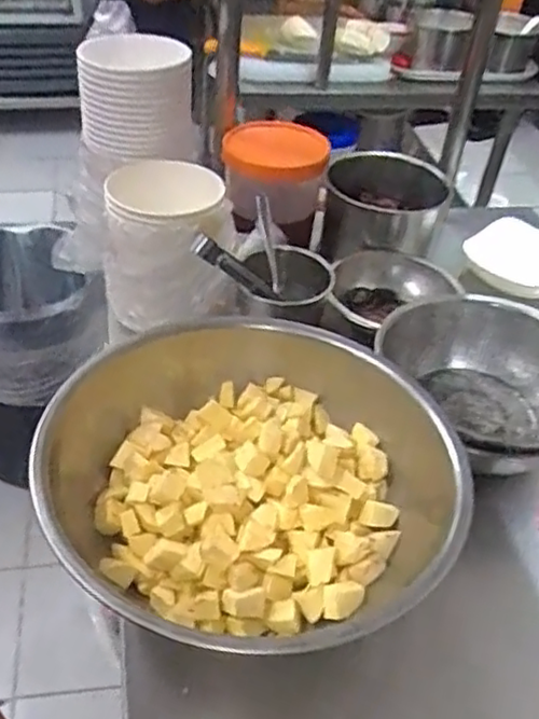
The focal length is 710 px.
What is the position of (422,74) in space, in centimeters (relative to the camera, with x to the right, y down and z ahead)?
(34.3, -64.2, 164.2)

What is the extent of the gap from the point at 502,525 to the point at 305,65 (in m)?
1.272

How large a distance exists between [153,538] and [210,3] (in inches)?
61.03

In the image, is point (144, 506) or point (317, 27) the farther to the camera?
point (317, 27)

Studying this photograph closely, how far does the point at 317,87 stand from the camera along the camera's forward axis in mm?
1613

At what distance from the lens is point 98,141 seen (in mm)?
924

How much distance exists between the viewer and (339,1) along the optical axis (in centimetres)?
210.7

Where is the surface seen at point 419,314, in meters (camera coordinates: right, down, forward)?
(0.173, -0.052, 0.829)

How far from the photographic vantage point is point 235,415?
0.709 meters

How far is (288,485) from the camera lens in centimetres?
62.1

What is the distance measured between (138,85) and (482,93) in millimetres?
1070

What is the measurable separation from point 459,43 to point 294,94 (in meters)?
0.387

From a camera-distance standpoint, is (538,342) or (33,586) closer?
(538,342)

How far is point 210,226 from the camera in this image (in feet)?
2.694

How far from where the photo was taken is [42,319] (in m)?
1.409

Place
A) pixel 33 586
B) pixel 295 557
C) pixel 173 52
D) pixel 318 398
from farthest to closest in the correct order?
pixel 33 586 > pixel 173 52 > pixel 318 398 > pixel 295 557

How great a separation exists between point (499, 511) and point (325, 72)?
1.366 m

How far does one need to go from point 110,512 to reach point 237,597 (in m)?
0.135

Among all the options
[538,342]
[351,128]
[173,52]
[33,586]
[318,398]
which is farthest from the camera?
[351,128]

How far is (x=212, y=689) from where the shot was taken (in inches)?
24.54

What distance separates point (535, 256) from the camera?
1057 millimetres

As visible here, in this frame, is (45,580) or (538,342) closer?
(538,342)

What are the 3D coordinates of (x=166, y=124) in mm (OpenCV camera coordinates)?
(-135, -307, 927)
